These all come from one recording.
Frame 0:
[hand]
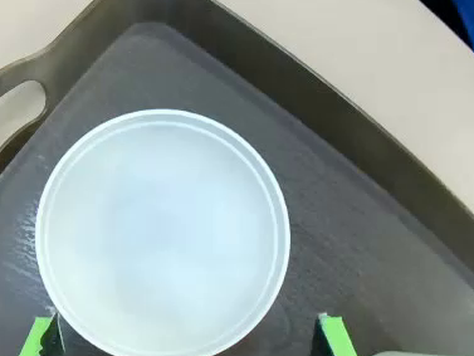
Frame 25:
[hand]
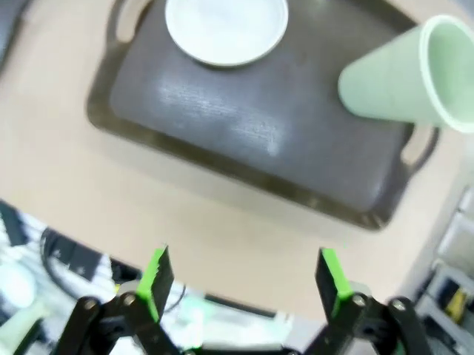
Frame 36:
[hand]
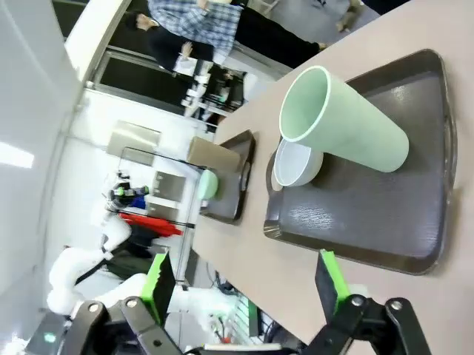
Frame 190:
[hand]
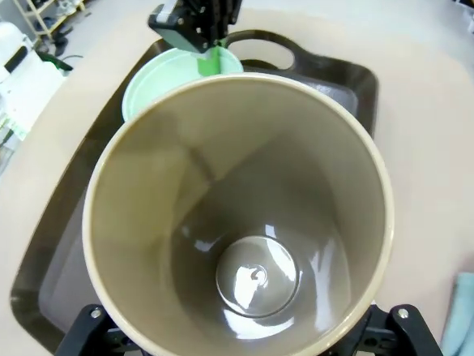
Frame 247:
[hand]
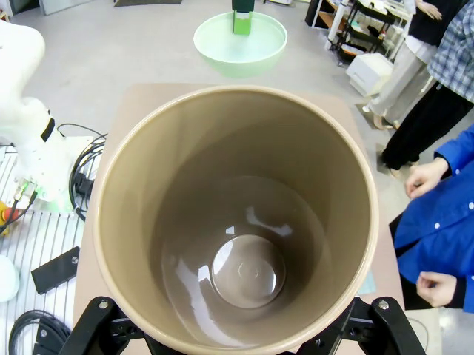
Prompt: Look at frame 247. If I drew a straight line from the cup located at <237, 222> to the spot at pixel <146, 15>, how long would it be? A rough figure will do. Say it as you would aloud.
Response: Three hundred seventeen centimetres.

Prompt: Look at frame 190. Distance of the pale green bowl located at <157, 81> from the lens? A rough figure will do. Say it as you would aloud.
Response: Twenty-eight centimetres.

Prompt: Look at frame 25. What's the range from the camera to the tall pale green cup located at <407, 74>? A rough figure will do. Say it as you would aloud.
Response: Fifteen centimetres.

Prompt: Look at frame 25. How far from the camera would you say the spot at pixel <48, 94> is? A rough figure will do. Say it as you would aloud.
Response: Twenty-seven centimetres.

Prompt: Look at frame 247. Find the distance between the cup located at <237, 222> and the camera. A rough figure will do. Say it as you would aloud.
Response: Seventeen centimetres.

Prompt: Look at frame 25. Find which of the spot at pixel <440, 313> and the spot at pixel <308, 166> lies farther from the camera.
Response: The spot at pixel <440, 313>.

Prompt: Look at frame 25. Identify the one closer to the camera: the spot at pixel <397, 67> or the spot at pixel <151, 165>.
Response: The spot at pixel <397, 67>.

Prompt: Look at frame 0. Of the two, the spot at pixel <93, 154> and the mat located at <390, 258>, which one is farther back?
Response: The mat located at <390, 258>.

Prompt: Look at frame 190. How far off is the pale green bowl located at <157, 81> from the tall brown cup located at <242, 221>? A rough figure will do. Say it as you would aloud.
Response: Eighteen centimetres.

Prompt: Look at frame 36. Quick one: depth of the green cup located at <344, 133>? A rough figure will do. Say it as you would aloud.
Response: Twenty-five centimetres.

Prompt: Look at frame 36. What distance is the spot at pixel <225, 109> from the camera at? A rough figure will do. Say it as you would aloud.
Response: Three hundred thirty-three centimetres.

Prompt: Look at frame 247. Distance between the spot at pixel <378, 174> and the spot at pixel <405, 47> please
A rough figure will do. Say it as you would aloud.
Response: Ninety-one centimetres.

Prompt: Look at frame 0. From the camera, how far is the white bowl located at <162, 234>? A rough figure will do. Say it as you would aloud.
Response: Twenty-four centimetres.

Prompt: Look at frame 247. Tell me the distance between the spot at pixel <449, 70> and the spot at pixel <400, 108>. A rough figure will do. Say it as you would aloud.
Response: Ninety centimetres.

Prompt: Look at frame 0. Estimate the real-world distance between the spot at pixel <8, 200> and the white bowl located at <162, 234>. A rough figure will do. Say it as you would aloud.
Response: Nine centimetres.

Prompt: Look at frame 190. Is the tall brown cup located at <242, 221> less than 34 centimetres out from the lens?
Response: Yes.

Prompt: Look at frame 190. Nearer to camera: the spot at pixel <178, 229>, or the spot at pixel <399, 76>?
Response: The spot at pixel <178, 229>.

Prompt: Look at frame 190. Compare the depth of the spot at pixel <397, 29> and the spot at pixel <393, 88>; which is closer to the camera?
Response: The spot at pixel <393, 88>.

